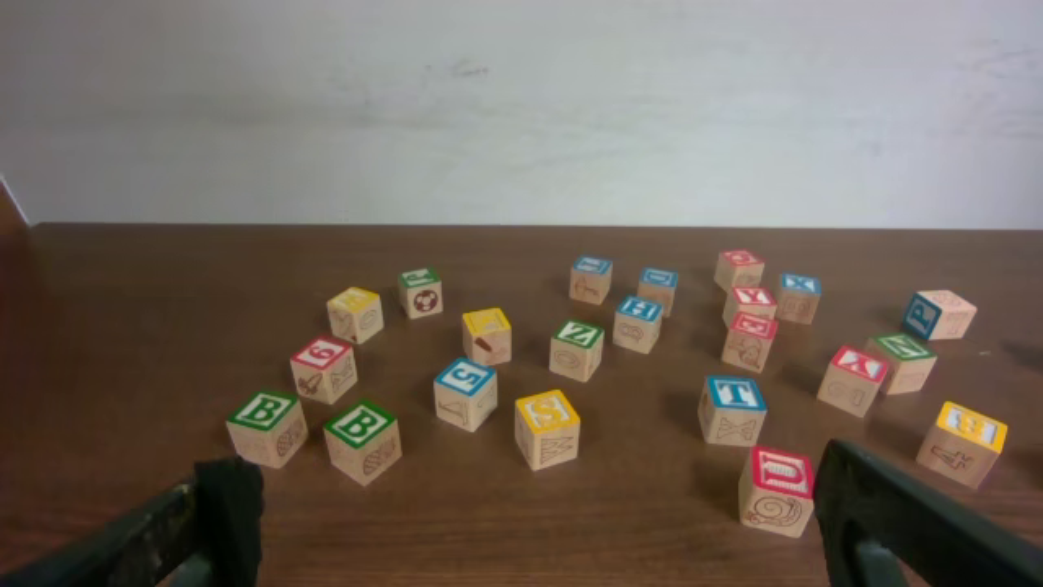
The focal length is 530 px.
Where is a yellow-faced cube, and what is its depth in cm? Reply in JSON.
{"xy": [962, 447], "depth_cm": 30.1}
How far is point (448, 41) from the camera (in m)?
0.532
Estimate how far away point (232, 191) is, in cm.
60.6
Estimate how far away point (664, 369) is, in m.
0.397
